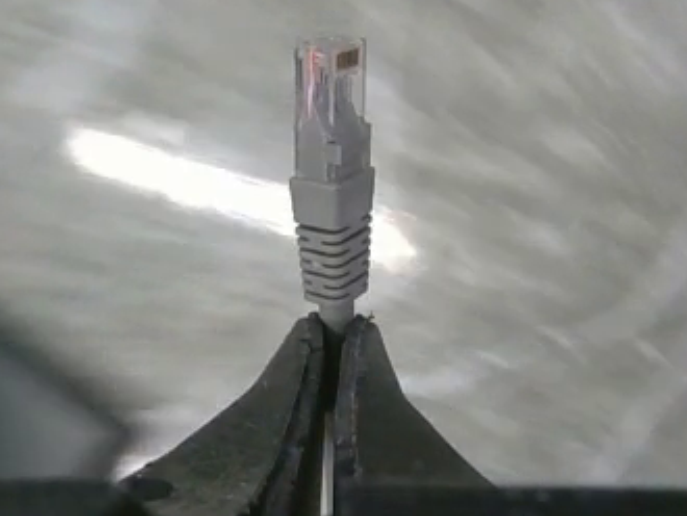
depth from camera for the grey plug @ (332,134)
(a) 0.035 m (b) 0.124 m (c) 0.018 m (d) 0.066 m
(b)
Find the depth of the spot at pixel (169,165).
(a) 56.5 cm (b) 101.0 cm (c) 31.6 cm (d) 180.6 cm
(c)
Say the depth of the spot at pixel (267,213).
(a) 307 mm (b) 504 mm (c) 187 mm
(a)
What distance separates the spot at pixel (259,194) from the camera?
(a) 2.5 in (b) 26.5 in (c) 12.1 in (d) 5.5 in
(c)
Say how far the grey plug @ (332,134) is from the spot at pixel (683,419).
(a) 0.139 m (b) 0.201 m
(b)
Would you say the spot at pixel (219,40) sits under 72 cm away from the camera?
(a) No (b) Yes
(b)
